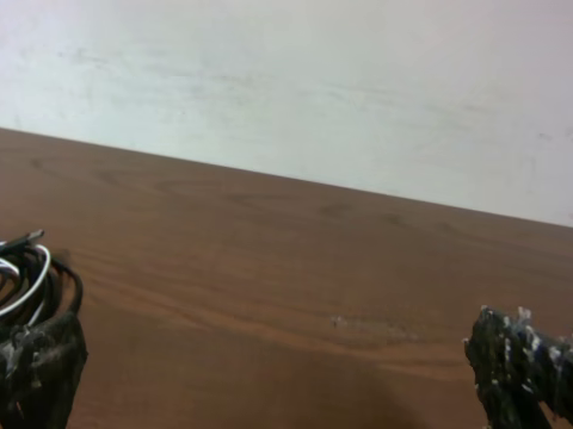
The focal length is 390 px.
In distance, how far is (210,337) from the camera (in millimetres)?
322

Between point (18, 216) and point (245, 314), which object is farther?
point (18, 216)

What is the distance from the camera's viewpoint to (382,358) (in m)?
0.33

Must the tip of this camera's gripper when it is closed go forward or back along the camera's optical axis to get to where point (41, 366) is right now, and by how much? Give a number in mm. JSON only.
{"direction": "back", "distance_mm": 19}

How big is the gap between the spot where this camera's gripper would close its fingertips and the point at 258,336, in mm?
247

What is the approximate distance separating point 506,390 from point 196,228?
0.41 meters

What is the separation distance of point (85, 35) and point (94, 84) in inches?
2.83

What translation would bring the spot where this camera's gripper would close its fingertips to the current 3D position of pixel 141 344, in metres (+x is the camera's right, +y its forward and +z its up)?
(-0.111, 0.209, -0.070)

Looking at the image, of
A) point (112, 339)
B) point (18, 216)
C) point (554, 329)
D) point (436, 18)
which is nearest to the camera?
point (112, 339)

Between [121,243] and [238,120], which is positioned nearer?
[121,243]

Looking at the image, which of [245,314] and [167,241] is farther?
[167,241]

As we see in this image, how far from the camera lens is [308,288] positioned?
39.4 cm

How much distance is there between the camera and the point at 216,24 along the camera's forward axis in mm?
541

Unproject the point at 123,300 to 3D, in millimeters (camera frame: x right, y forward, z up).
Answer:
(-147, 343, -78)

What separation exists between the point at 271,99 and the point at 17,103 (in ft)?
1.45

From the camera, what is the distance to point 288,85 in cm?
56.6

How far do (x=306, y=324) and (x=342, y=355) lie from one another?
0.138 ft

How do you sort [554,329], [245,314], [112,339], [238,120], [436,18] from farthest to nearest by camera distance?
1. [238,120]
2. [436,18]
3. [554,329]
4. [245,314]
5. [112,339]

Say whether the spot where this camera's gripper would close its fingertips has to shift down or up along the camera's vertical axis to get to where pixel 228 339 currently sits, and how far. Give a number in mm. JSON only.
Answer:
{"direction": "down", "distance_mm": 70}

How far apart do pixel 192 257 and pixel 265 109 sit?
27.9cm

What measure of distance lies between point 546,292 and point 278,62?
44.4 centimetres

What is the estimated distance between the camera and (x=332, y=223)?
1.707 feet

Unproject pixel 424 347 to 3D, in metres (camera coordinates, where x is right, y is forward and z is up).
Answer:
(0.121, 0.347, -0.117)

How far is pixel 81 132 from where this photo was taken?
2.115 feet

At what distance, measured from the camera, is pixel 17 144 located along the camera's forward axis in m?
0.61

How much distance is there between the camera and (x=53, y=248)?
39.2 centimetres

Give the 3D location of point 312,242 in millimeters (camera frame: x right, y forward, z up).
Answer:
(31, 472, -34)
